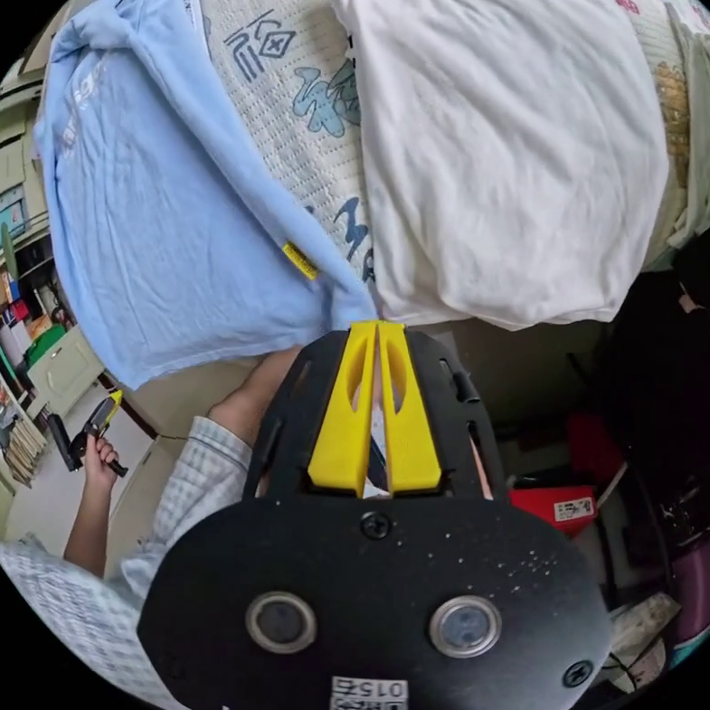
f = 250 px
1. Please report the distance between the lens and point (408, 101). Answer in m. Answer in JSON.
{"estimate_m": 0.11}
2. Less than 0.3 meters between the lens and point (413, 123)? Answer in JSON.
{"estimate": true}
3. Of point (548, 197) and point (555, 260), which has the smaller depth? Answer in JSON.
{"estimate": "point (548, 197)"}
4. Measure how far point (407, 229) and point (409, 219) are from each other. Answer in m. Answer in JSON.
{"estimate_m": 0.01}
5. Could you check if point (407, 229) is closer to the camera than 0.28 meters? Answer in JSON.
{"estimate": true}
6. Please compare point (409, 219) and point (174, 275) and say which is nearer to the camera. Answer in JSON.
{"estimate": "point (409, 219)"}
